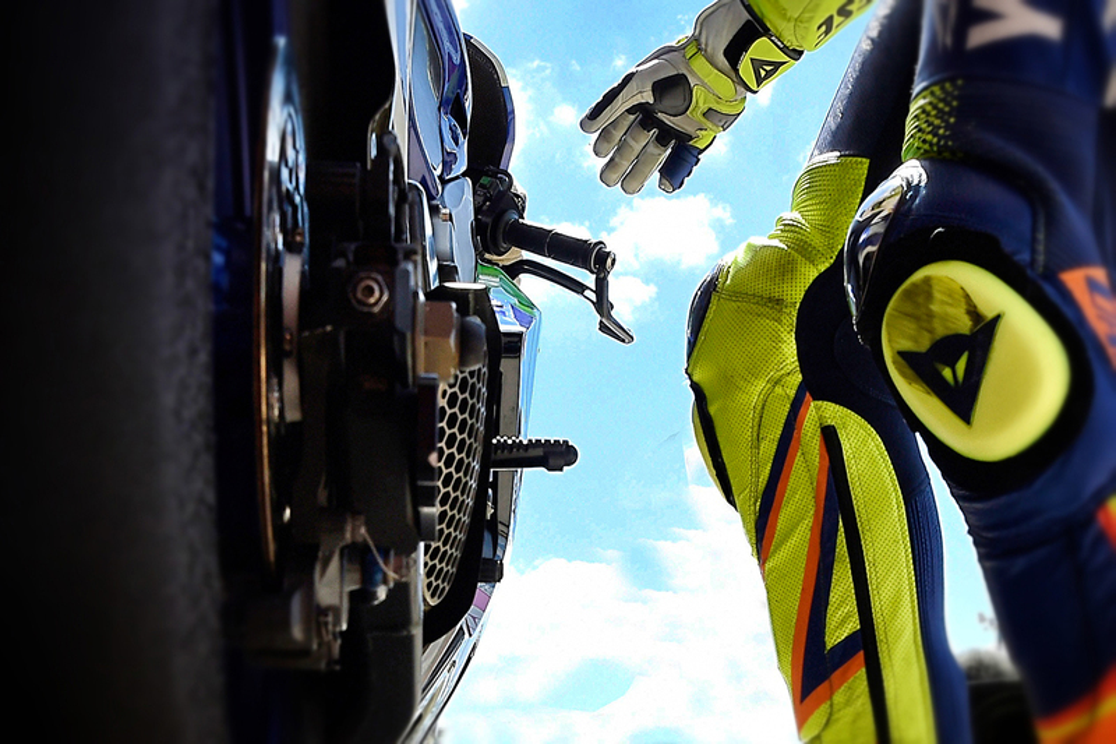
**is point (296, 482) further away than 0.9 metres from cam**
no

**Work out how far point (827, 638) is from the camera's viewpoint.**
82.3 centimetres

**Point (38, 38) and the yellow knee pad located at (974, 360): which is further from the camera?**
the yellow knee pad located at (974, 360)

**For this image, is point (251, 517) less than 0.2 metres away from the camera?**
no

